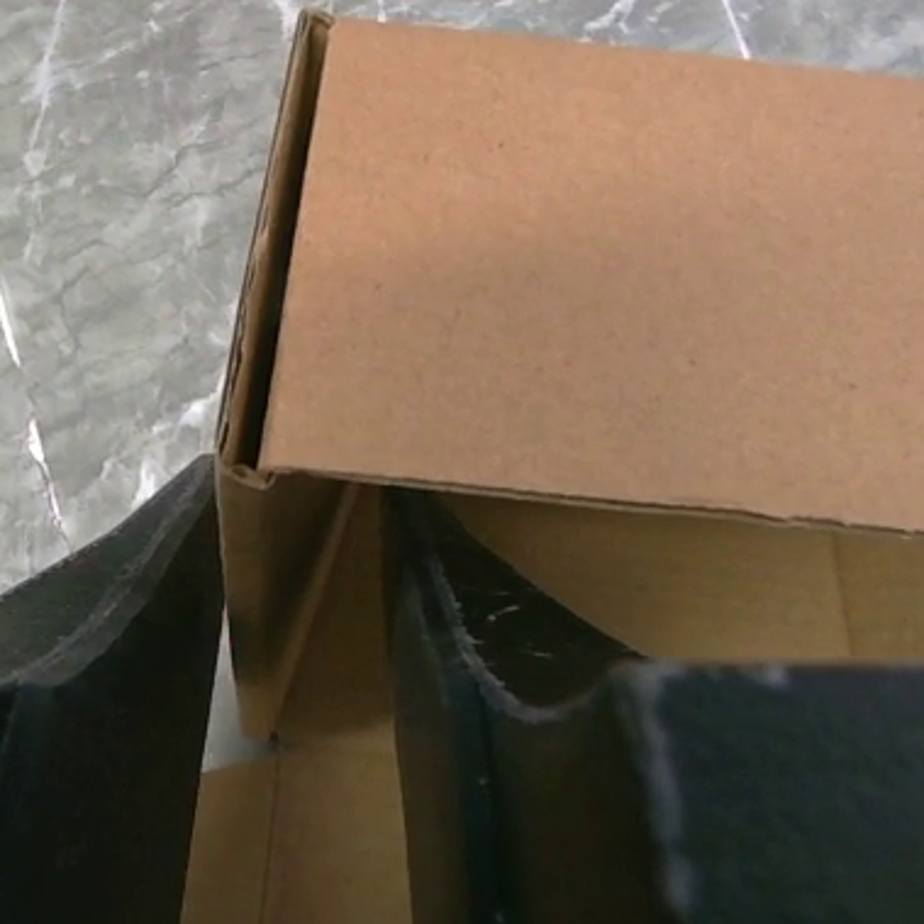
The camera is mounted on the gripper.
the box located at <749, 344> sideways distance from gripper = Right by 4 cm
